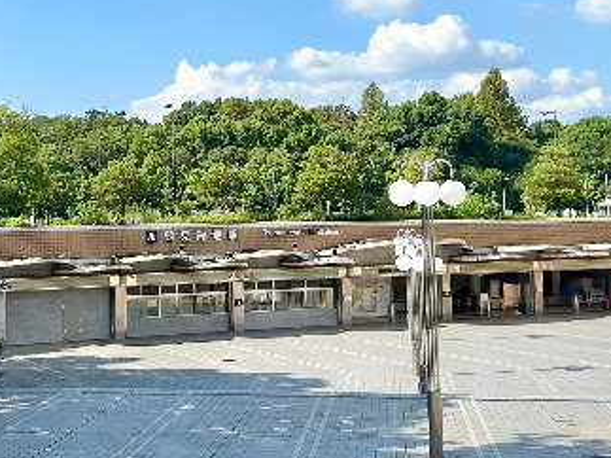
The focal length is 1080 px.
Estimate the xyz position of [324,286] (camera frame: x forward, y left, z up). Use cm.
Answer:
(4354, -68, -222)

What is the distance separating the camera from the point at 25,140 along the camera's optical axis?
169 ft

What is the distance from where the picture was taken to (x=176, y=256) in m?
40.0

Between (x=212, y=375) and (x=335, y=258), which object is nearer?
(x=212, y=375)

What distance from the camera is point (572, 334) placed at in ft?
134

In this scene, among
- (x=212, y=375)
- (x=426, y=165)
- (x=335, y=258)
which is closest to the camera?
(x=426, y=165)

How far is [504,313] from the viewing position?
156 ft

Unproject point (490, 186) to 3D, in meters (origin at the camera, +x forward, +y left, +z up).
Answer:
(78.63, -12.90, 3.13)

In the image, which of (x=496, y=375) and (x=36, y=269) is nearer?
(x=496, y=375)

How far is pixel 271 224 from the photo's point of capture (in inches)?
1768

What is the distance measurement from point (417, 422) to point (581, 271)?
3196 cm

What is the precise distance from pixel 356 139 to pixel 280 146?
9.69m

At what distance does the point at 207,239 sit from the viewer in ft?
140

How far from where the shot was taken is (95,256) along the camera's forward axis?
40.2 metres

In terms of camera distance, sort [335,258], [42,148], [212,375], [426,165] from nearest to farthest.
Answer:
[426,165] < [212,375] < [335,258] < [42,148]

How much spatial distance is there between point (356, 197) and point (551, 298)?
13570mm

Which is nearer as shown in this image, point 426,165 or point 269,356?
point 426,165

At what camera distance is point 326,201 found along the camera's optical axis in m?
57.4

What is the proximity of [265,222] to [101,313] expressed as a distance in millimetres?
9218

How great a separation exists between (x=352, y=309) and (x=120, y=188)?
17.2 m

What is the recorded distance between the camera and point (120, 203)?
183 feet

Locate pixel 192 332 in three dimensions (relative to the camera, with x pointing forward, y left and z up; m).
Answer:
(40.30, 4.22, -3.78)

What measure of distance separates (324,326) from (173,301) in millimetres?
6369
